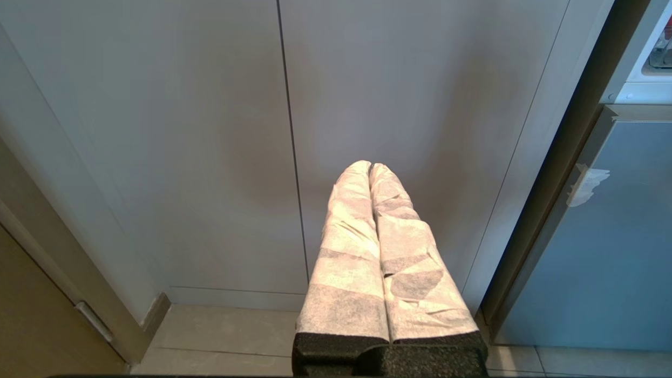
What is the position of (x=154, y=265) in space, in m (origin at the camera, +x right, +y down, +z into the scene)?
(-0.557, 0.233, 1.075)

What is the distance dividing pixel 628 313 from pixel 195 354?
1.26 m

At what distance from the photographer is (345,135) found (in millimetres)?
731

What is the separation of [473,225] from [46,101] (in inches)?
38.17

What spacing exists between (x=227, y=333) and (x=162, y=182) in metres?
0.57

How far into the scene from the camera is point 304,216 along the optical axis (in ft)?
2.93

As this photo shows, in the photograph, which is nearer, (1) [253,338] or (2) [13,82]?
(2) [13,82]

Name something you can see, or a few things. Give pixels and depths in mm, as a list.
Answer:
- pale cabinet doors (208,146): 766 mm

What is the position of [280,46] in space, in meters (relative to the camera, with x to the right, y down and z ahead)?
(-0.098, -0.249, 0.616)

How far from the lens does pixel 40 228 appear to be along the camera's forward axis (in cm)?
70.9

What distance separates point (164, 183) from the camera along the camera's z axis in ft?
2.77

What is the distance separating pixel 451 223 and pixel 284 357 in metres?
0.65

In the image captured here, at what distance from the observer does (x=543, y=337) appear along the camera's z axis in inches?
41.29

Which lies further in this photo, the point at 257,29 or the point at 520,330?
the point at 520,330

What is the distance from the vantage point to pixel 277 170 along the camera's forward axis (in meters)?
0.80

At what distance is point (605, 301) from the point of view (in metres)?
0.91

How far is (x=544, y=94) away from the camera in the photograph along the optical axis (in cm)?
64.7
